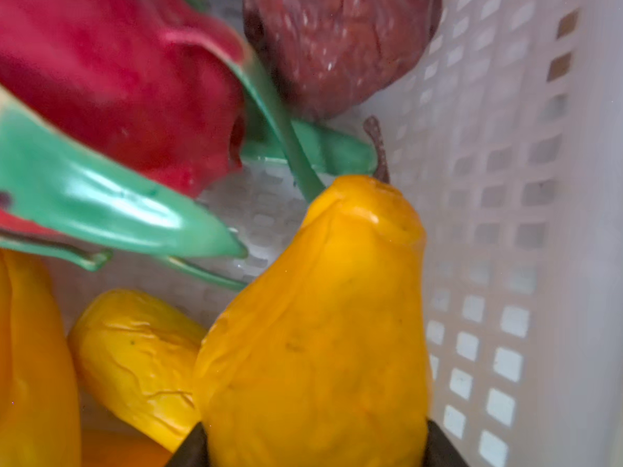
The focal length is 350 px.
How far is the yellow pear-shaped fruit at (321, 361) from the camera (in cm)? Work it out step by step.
Real span ≈ 5.5 cm
Opposite edges: (195, 365), (427, 358)
Span in pixels = √((427 − 195)² + (365 − 358)²) = 232 px
Distance = focal length × real span ÷ span in pixels = 350 × 5.5 ÷ 232 = 8.3 cm
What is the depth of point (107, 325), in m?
0.120
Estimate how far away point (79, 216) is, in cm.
7.9
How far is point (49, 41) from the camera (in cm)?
7.1
